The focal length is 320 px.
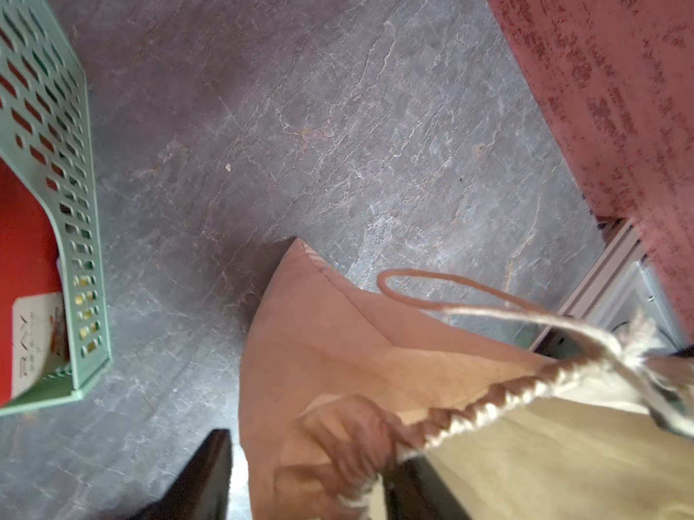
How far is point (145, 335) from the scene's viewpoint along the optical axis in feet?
0.959

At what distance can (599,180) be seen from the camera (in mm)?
622

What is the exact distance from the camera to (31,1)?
0.583 ft

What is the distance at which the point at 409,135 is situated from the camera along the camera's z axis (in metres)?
0.435

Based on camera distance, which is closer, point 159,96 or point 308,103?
point 159,96

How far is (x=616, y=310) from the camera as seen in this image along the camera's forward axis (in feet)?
1.986

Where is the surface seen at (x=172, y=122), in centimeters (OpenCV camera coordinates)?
(-17.6, -12.9, 30.8)

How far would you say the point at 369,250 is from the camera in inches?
15.91

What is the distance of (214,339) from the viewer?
12.63 inches

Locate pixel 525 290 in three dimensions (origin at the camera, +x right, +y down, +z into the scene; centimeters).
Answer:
(25.9, 4.2, 51.9)

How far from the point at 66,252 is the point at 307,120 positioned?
0.268m

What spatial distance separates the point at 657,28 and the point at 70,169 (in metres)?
0.676

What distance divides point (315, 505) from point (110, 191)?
314 mm

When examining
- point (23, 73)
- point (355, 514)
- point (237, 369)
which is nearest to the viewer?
point (355, 514)

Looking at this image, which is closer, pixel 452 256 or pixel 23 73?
pixel 23 73

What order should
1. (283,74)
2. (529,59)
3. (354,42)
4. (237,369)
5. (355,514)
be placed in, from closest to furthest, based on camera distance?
1. (355,514)
2. (237,369)
3. (283,74)
4. (354,42)
5. (529,59)

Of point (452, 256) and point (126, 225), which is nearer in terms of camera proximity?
point (126, 225)

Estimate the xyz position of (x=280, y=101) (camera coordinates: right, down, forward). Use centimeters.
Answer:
(-7.6, -16.7, 35.8)

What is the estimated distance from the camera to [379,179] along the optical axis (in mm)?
413

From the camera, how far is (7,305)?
17.2 centimetres

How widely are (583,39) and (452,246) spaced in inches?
13.71

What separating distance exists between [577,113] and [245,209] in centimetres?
56.3

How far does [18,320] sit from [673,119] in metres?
0.761
